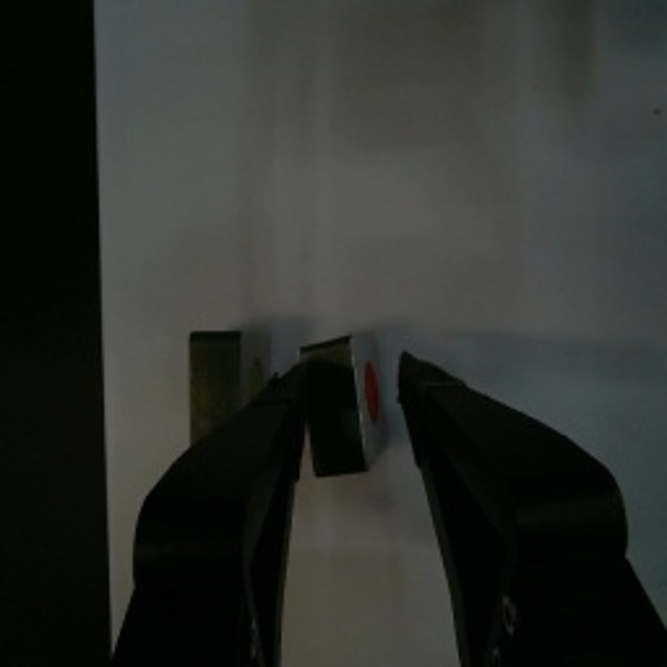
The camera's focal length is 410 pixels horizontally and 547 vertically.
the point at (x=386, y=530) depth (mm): 181
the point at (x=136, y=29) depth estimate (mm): 188
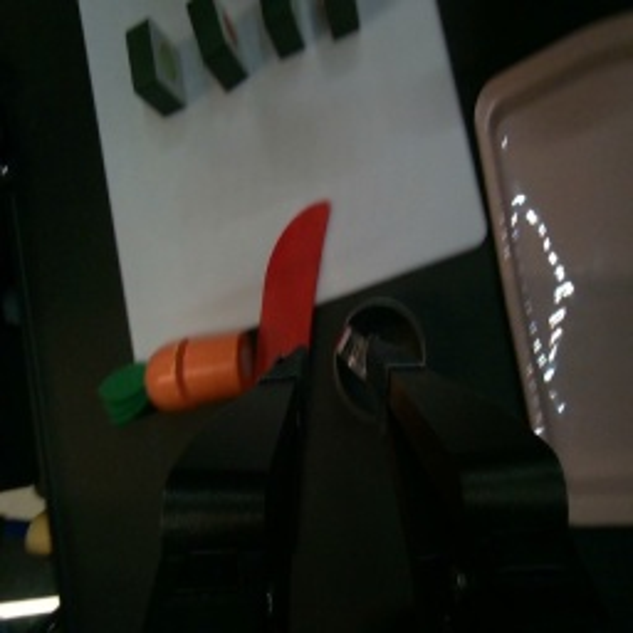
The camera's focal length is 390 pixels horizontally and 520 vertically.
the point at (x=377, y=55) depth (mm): 265
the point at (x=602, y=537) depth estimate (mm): 232
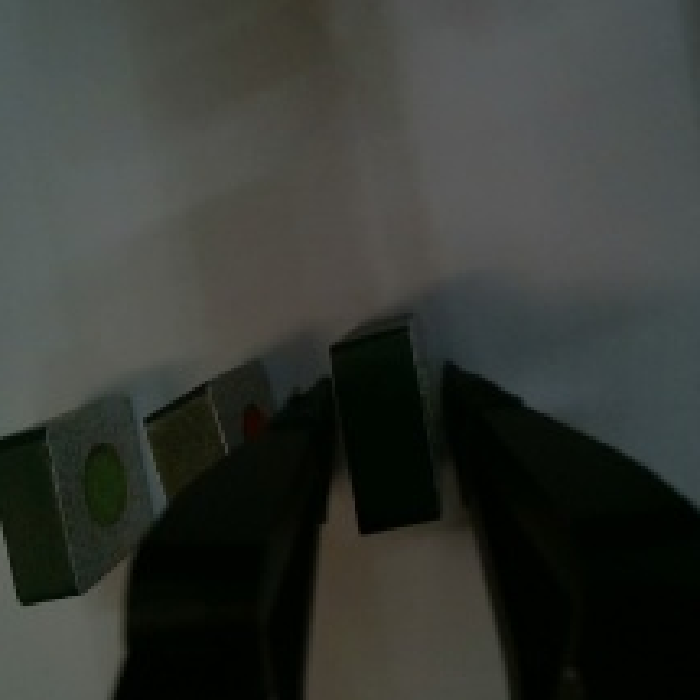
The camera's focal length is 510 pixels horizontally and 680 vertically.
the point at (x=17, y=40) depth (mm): 175
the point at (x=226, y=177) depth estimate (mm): 165
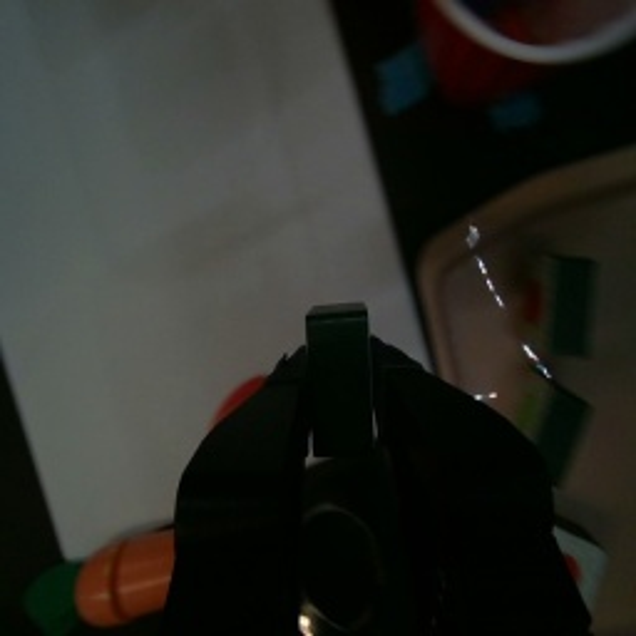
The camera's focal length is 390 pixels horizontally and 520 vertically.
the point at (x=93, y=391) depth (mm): 266
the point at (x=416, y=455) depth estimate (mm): 93
